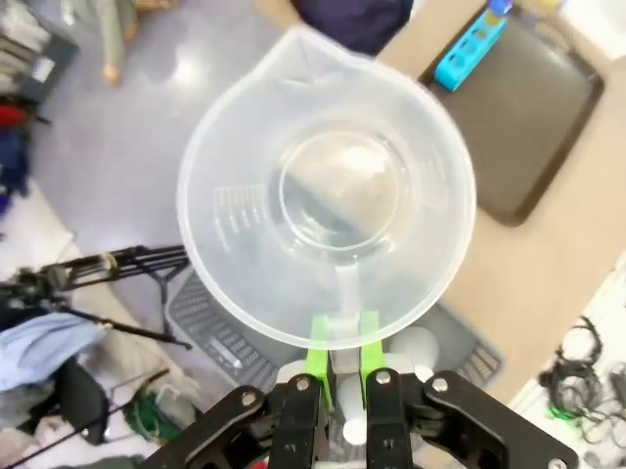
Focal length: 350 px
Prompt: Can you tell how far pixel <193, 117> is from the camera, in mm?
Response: 1662 mm

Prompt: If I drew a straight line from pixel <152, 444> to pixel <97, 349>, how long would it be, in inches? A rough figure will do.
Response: 25 in

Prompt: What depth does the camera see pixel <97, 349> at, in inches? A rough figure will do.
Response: 68 in

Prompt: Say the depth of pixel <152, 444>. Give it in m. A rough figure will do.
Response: 1.57 m

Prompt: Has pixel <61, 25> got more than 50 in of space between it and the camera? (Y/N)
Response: Y

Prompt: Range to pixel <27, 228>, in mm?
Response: 1928 mm

